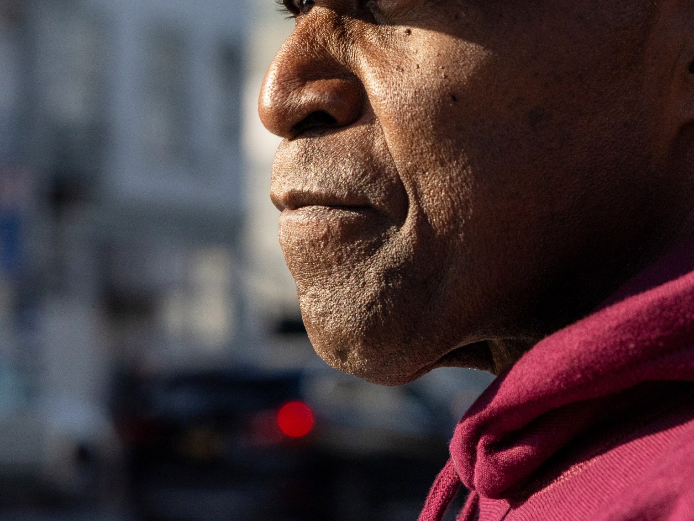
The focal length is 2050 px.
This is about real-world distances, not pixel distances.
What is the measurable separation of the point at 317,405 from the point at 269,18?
103ft

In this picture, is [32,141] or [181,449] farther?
[32,141]

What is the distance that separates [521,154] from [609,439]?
0.24 m

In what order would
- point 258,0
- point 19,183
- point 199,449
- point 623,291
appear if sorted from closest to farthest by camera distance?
point 623,291 → point 199,449 → point 19,183 → point 258,0

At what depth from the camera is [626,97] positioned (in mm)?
1431

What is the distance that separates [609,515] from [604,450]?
4.4 inches

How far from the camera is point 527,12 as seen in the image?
4.68ft

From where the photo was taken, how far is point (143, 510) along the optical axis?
17.2 m

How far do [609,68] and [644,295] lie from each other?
0.77 feet

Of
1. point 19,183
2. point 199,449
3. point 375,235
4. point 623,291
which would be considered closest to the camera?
point 623,291

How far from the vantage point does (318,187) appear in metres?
1.54

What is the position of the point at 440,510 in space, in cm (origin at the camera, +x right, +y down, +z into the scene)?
(8, 23, 187)

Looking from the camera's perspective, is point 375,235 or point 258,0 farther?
point 258,0

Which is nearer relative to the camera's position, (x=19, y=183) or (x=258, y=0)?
(x=19, y=183)

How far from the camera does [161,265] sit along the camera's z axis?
111ft

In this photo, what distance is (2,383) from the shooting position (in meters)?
23.6

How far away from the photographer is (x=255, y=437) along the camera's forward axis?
16832 millimetres

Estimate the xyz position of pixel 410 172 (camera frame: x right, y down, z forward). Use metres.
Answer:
(0.05, -0.06, 1.48)

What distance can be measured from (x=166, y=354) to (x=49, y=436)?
1066 cm

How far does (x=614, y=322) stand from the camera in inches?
49.1

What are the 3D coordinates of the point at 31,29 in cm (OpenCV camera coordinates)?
(-450, -330, 2943)

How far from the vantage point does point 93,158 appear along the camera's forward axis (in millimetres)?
32243

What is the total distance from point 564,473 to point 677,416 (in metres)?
0.11
